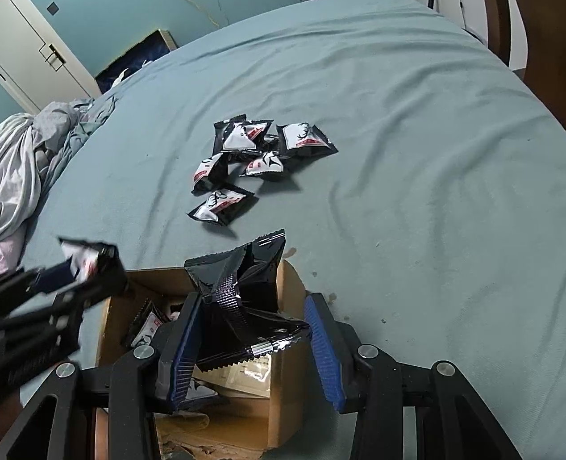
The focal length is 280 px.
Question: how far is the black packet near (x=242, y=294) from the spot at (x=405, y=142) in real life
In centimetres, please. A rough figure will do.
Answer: 26 centimetres

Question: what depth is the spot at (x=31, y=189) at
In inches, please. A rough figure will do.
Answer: 21 inches

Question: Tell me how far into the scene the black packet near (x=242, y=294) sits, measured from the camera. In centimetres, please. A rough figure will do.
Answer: 12 centimetres

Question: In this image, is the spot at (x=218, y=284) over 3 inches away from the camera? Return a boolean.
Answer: true

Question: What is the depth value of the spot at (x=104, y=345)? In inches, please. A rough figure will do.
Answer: 8 inches

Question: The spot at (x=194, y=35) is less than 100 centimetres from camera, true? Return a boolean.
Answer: false

